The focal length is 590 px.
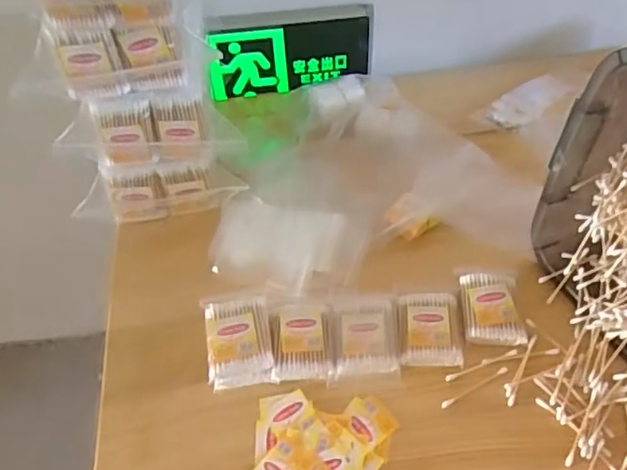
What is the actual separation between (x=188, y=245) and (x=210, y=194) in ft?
0.211

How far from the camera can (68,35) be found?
0.544 metres

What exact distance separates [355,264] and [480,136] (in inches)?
9.89

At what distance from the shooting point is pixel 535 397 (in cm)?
51.2

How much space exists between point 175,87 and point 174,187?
4.52 inches

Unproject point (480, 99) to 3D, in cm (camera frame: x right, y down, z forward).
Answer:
(22.1, -18.1, 77.7)

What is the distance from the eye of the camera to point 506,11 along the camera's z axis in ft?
6.770

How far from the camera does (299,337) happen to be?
55.0cm

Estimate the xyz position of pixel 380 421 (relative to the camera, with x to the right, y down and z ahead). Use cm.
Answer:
(5.8, 16.2, 51.4)

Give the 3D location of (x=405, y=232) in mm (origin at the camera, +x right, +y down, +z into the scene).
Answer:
(98, -3, 625)

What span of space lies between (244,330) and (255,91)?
15.71 inches

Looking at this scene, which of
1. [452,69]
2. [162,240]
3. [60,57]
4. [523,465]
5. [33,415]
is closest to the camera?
[523,465]

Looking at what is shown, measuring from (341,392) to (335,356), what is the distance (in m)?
0.032

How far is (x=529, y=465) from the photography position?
477 mm

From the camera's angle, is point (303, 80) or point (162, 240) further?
point (303, 80)

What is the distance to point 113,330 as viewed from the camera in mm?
588

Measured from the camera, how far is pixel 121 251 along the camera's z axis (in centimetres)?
64.8

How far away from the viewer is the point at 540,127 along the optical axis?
0.728 m

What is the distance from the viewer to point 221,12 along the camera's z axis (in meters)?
0.753

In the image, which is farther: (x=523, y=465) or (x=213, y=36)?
(x=213, y=36)

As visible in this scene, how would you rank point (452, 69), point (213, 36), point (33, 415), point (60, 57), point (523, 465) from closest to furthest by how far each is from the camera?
point (523, 465)
point (60, 57)
point (213, 36)
point (452, 69)
point (33, 415)

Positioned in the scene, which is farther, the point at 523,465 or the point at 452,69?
the point at 452,69

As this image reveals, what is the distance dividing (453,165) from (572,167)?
153 mm
